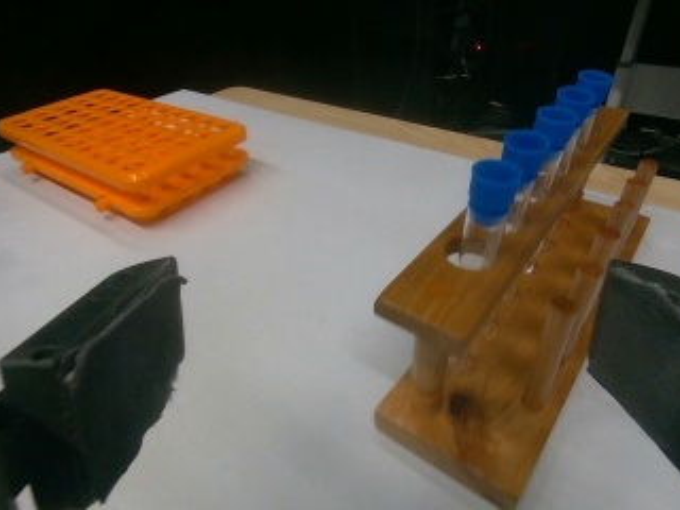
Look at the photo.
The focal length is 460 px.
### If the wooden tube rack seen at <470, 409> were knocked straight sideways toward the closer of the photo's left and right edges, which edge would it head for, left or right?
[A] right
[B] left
A

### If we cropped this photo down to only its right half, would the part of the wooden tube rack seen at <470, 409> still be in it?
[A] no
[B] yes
B

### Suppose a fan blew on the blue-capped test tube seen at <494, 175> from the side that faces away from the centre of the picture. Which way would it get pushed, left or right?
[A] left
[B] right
A

